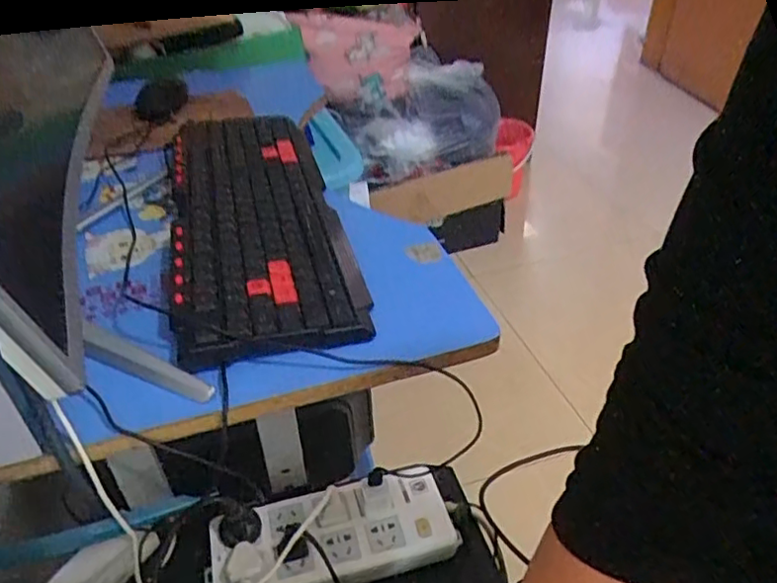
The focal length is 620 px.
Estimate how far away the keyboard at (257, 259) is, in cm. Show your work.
Opposite edges: (267, 116), (267, 356)
Physical size ≈ 23.2 cm
Apparent size = 356 − 116 = 240 px
Depth = focal length × physical size / apparent size = 620 × 23.2 / 240 = 59.9 cm
